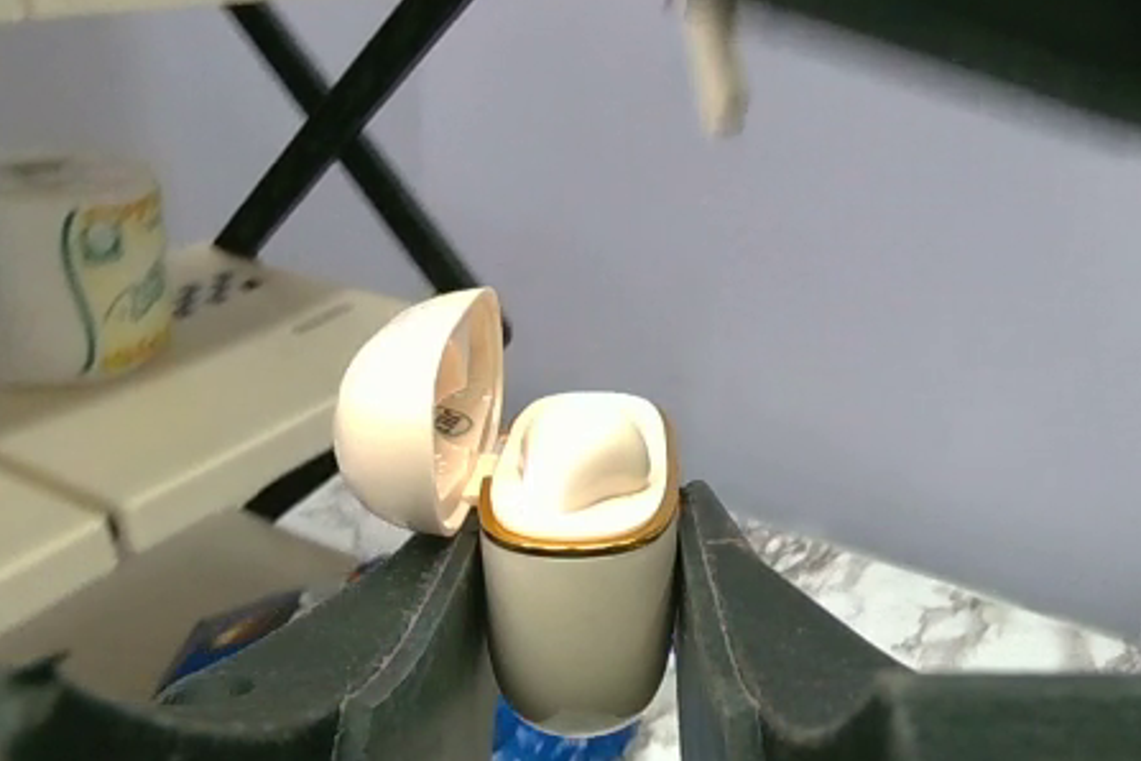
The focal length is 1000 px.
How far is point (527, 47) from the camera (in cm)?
80.9
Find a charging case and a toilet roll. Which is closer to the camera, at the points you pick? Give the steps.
Charging case: pixel (578, 494), depth ≈ 10.9 cm
Toilet roll: pixel (49, 246), depth ≈ 45.5 cm
Depths: 10.9 < 45.5
Closer: charging case
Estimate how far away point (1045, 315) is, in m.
0.690
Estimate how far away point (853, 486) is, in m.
0.810
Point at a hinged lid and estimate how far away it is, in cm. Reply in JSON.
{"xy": [417, 404], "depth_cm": 10.3}
